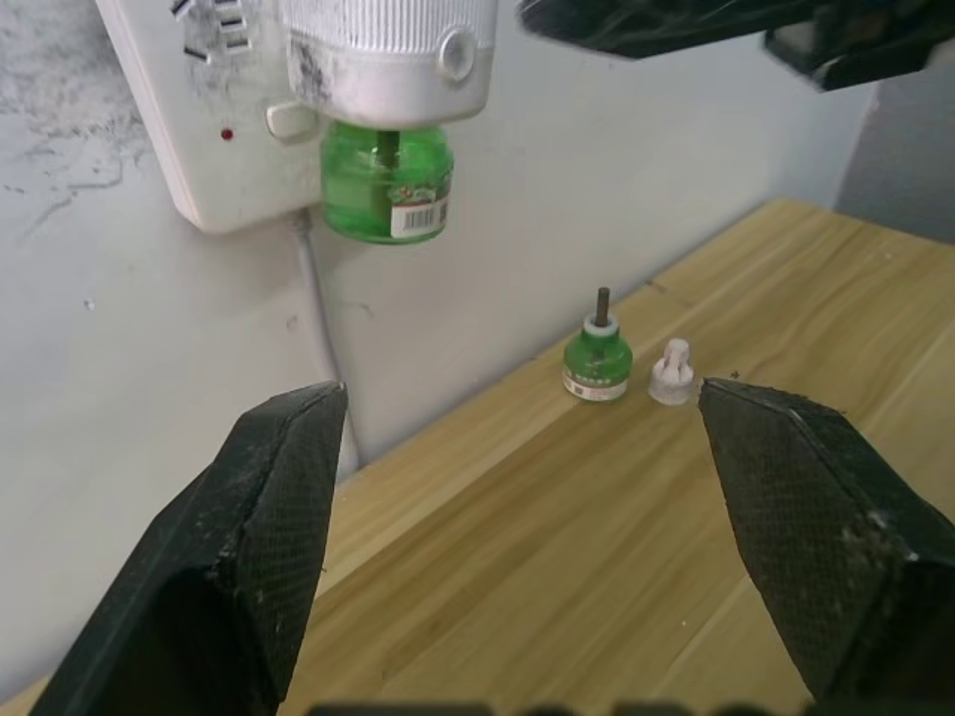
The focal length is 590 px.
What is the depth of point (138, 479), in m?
0.264
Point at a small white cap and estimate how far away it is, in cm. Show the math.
Pixel: (673, 372)
Opposite edges: (670, 339), (670, 404)
Size in pixels = 404 − 339 = 65 px
Physical size ≈ 4.2 cm
Depth = focal length × physical size ÷ size in pixels = 590 × 4.2 ÷ 65 = 38.1 cm
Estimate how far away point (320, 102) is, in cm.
16.2
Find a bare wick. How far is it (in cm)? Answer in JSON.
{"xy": [603, 306], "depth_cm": 35.9}
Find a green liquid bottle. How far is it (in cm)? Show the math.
Pixel: (384, 181)
Opposite edges: (321, 181), (449, 187)
Size in pixels = √((449 − 321)² + (187 − 181)²) = 128 px
Physical size ≈ 4.0 cm
Depth = focal length × physical size ÷ size in pixels = 590 × 4.0 ÷ 128 = 18.4 cm
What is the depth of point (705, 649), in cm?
25.6
